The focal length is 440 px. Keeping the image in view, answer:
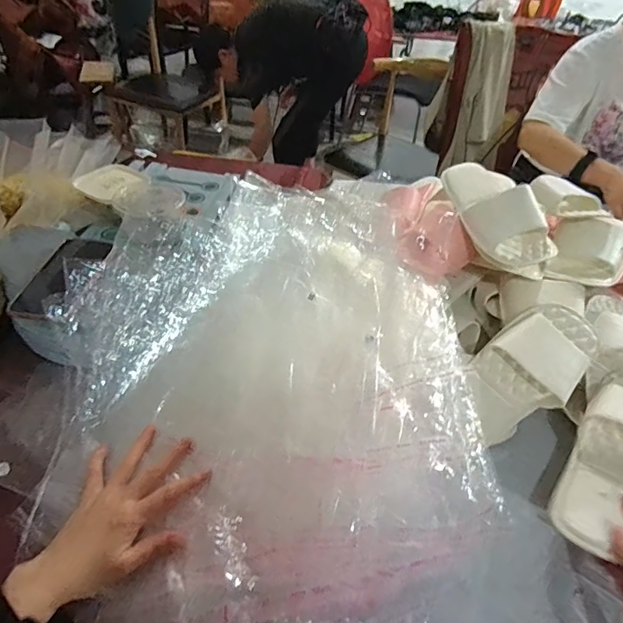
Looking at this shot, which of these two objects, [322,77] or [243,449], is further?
[322,77]

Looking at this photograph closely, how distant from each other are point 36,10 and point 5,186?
6.831 ft

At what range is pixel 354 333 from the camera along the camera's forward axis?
553mm

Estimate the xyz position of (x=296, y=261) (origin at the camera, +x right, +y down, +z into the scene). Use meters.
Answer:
(-0.021, -0.068, 0.601)

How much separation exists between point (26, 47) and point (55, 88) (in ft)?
0.82

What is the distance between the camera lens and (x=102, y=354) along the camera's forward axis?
55.8 centimetres

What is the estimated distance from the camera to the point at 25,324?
1.776ft

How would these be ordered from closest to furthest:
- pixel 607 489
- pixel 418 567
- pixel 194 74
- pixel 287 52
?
pixel 418 567
pixel 607 489
pixel 287 52
pixel 194 74

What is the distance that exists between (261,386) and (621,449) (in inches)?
17.26

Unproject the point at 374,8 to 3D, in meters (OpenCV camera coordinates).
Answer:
(0.320, -1.544, 2.246)

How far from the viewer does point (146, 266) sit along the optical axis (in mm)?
580

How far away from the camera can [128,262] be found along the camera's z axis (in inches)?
22.64

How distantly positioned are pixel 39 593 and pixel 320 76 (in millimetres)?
1712

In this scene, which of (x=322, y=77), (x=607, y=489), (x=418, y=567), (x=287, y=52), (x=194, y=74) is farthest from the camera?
(x=194, y=74)

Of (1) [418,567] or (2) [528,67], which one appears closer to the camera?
(1) [418,567]

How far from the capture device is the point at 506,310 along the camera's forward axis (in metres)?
0.68

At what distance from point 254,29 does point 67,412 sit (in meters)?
1.79

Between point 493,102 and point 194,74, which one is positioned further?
point 194,74

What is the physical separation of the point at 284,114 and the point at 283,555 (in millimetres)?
1653

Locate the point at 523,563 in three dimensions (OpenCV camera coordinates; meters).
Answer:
(0.228, 0.271, 0.474)

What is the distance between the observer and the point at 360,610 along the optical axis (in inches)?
16.79

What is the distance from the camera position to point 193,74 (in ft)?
7.80

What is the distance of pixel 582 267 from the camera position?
0.69m
